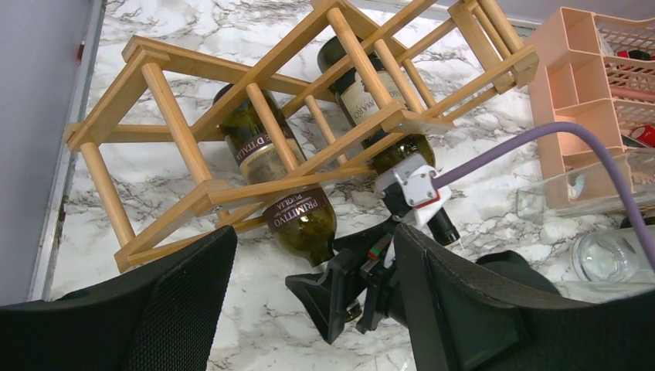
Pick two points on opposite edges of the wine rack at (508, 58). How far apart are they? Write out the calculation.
Real size ≈ 38.9 cm
Edges: (88, 167), (511, 27)
Apparent size = √((511 − 88)² + (167 − 27)²) = 446 px
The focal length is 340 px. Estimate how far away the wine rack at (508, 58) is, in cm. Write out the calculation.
Distance from the camera = focal length × real size ÷ apparent size = 340 × 38.9 ÷ 446 = 29.7 cm
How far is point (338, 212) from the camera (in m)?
0.47
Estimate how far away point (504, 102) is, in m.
0.58
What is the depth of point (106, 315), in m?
0.06
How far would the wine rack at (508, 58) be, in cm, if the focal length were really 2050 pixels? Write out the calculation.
Distance from the camera = focal length × real size ÷ apparent size = 2050 × 38.9 ÷ 446 = 178.8 cm
